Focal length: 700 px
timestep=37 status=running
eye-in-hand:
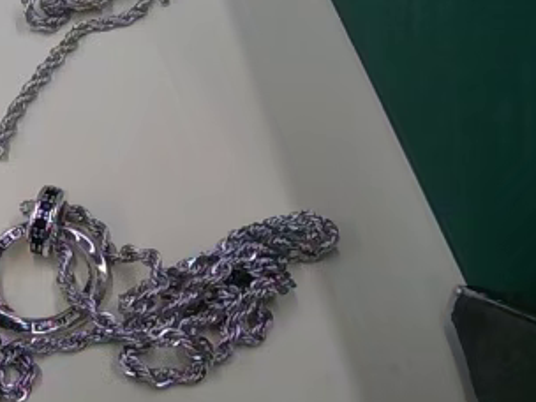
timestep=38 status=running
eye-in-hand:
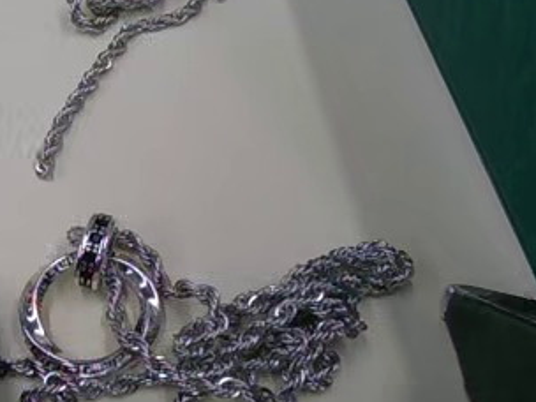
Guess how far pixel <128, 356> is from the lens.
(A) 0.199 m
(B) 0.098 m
B

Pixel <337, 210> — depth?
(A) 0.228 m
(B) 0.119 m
B

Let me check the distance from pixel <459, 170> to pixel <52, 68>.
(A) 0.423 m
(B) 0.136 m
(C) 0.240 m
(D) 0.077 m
D

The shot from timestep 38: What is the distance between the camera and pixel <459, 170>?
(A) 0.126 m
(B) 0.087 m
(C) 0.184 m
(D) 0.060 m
A

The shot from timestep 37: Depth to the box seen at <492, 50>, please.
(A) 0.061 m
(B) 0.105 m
B

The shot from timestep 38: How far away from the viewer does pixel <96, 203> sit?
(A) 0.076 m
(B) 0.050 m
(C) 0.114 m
C

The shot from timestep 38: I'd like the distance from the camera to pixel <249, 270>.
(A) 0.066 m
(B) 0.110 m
B

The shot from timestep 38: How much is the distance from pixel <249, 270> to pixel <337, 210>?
0.019 m

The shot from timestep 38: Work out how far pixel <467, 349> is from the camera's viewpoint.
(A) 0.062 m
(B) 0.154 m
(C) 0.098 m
C

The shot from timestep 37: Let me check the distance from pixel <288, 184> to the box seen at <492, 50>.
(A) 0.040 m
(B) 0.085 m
A

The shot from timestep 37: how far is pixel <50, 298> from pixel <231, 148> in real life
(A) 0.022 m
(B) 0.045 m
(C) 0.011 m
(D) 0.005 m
B

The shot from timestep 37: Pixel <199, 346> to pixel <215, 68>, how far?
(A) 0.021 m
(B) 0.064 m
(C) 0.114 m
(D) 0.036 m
B

